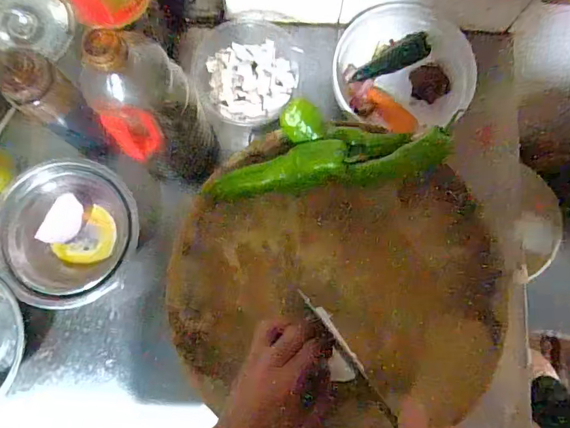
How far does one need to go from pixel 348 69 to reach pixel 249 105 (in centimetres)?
15.7

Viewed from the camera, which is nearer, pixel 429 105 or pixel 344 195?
pixel 344 195

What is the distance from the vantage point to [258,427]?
1.461 ft

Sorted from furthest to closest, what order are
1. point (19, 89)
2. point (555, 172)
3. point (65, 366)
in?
point (555, 172) > point (65, 366) > point (19, 89)

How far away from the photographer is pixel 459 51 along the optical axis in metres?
0.63

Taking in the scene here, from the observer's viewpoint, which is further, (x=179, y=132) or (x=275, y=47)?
(x=275, y=47)

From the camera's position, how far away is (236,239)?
0.55 meters

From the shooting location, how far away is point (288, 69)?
62.6 cm

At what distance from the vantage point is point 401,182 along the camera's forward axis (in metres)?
0.53

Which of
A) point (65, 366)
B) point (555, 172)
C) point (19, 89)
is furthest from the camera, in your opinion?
point (555, 172)

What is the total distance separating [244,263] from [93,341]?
9.77 inches

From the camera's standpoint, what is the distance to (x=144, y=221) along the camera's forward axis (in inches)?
24.92

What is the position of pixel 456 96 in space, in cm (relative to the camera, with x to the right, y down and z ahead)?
(23.7, -16.2, 63.5)

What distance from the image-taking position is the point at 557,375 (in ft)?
4.58

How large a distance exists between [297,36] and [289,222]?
11.82 inches

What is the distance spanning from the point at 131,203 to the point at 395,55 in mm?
415

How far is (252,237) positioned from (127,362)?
0.25 m

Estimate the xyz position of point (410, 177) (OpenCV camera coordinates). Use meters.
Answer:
(0.145, -0.042, 0.528)

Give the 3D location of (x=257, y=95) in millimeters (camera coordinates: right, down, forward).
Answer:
(-37, -160, 621)

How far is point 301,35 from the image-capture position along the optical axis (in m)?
0.68

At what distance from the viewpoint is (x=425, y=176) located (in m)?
0.53

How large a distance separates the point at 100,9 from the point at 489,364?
577 millimetres

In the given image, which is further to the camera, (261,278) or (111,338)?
(111,338)
